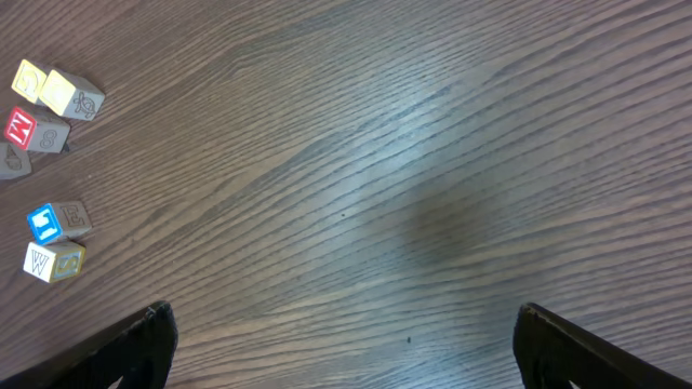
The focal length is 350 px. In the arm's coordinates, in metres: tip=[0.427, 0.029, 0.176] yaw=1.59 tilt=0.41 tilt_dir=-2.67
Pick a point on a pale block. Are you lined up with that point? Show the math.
Pale block: at (37, 130)
Where the gripper would land: (388, 224)
Error right in the image ≈ -0.309 m
Error up in the image ≈ 0.077 m
Image right, in the arm's axes = (cos(yaw), sin(yaw)) = (cos(1.59), sin(1.59)) = (-0.019, 1.000)
Image up, in the arm's axes = (-sin(yaw), cos(yaw)) = (-1.000, -0.019)
Move = error right × image right + error up × image up = -0.309 × (-0.019, 1.000) + 0.077 × (-1.000, -0.019) = (-0.071, -0.310) m
New position = tip + move = (0.427, 0.029) + (-0.071, -0.310) = (0.356, -0.281) m
Distance to move = √((-0.071)² + (-0.310)²) = 0.318 m
Lined up (within 0.02 m)? 0.318 ≥ 0.02, so no
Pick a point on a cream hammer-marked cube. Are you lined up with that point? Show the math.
Cream hammer-marked cube: at (70, 95)
Where the gripper would land: (388, 224)
Error right in the image ≈ -0.268 m
Error up in the image ≈ 0.105 m
Image right, in the arm's axes = (cos(yaw), sin(yaw)) = (cos(1.59), sin(1.59)) = (-0.019, 1.000)
Image up, in the arm's axes = (-sin(yaw), cos(yaw)) = (-1.000, -0.019)
Move = error right × image right + error up × image up = -0.268 × (-0.019, 1.000) + 0.105 × (-1.000, -0.019) = (-0.100, -0.270) m
New position = tip + move = (0.427, 0.029) + (-0.100, -0.270) = (0.327, -0.241) m
Distance to move = √((-0.100)² + (-0.270)²) = 0.288 m
Lined up (within 0.02 m)? 0.288 ≥ 0.02, so no
